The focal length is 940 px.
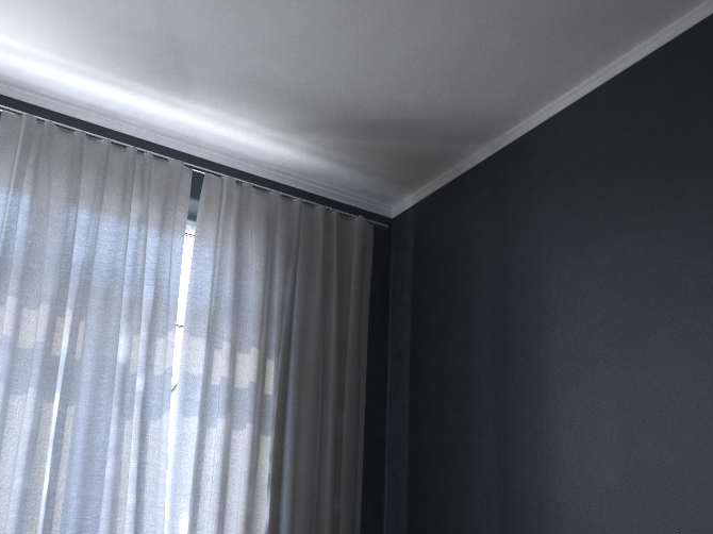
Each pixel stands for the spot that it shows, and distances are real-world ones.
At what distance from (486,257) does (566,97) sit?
796mm

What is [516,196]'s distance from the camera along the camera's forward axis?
14.0 feet

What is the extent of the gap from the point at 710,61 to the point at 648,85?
30cm

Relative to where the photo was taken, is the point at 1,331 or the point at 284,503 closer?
the point at 1,331

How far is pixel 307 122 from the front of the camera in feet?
14.5

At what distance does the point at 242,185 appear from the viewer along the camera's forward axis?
4.52m

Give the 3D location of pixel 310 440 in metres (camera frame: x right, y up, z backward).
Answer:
(-0.21, -0.78, -4.23)

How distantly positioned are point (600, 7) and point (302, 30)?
115cm

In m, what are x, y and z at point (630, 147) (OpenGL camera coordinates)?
(1.08, 0.47, -3.71)

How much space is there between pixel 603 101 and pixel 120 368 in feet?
7.46

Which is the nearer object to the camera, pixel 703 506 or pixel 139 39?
pixel 703 506

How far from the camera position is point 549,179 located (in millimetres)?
4097

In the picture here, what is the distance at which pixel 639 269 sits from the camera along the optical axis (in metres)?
3.50

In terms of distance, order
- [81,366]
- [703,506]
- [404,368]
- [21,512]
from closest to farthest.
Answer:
[703,506]
[21,512]
[81,366]
[404,368]

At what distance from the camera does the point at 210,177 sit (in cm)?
444

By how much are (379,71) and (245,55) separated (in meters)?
0.56

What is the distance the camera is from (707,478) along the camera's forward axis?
9.85 ft

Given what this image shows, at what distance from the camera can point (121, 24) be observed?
3.83 metres

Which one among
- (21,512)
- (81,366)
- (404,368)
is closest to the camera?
(21,512)

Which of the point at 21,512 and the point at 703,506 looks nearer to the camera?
the point at 703,506

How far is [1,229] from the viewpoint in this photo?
3852mm

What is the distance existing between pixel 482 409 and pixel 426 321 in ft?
2.27

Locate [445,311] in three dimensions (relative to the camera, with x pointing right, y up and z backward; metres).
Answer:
(0.43, -0.21, -4.54)
